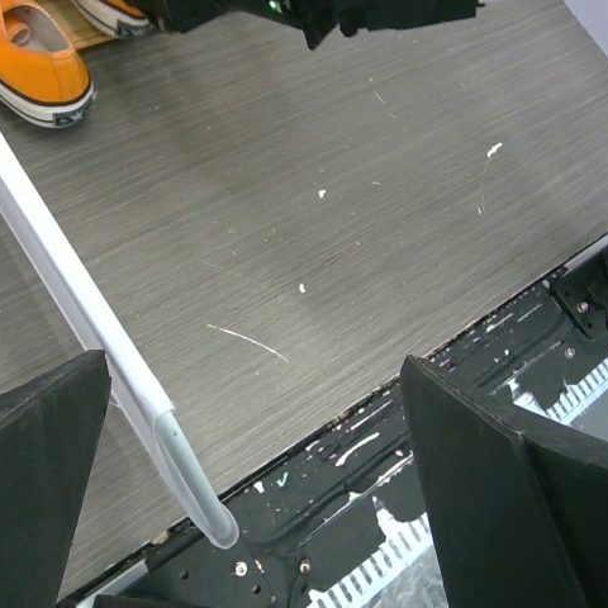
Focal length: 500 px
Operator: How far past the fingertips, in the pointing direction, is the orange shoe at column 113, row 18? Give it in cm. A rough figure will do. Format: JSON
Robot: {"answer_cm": 40}
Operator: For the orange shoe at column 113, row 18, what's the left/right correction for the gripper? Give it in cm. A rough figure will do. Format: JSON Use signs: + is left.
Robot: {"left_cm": 13}
